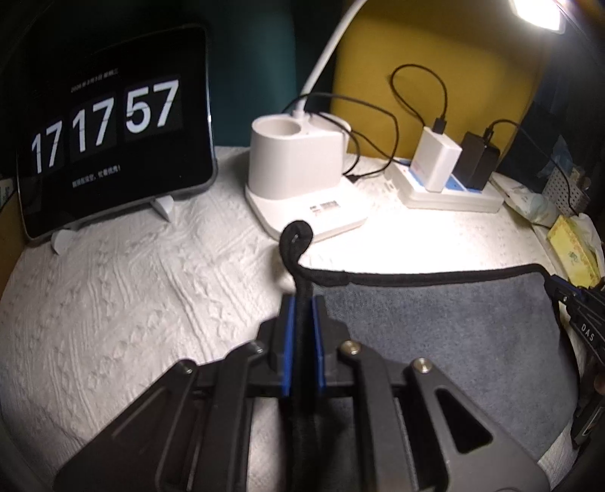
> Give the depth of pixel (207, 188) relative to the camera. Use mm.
About 216 millimeters.
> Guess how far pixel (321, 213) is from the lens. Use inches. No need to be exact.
Somewhere near 8 inches.
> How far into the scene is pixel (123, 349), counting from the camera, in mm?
The depth is 105 millimeters.
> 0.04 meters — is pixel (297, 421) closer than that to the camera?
no
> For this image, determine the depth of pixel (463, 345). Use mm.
Estimated at 118 millimeters.
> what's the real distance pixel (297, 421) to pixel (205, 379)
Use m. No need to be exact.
Around 0.05 meters.
